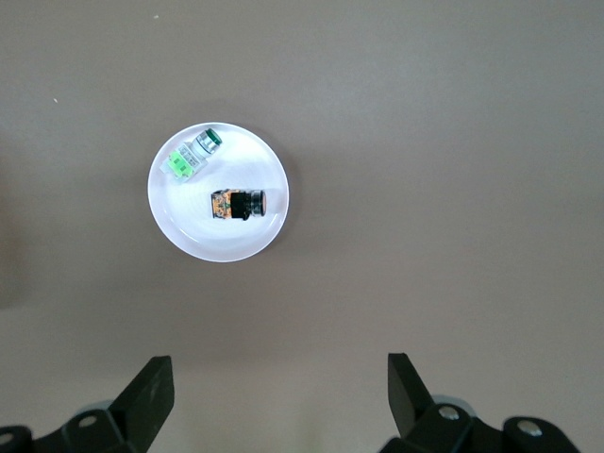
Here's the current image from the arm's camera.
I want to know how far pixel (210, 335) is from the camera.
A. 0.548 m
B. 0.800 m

A. 0.548 m

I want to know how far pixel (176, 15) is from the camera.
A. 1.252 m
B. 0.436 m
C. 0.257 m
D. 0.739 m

B. 0.436 m

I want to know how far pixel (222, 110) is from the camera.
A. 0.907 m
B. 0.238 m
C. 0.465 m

C. 0.465 m

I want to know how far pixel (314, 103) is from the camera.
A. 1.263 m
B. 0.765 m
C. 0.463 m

C. 0.463 m

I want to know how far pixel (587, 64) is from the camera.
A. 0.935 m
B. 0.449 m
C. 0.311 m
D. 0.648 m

B. 0.449 m

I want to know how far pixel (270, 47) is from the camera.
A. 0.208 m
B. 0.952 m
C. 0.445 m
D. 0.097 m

C. 0.445 m

